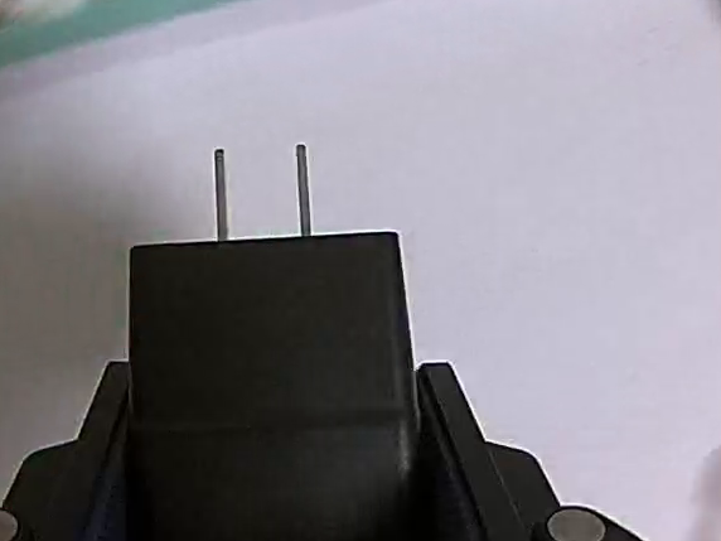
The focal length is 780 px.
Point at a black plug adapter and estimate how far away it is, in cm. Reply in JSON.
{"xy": [277, 483], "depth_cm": 9.3}
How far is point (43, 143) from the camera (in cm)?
23.2
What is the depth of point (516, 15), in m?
0.225
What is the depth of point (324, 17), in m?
0.232
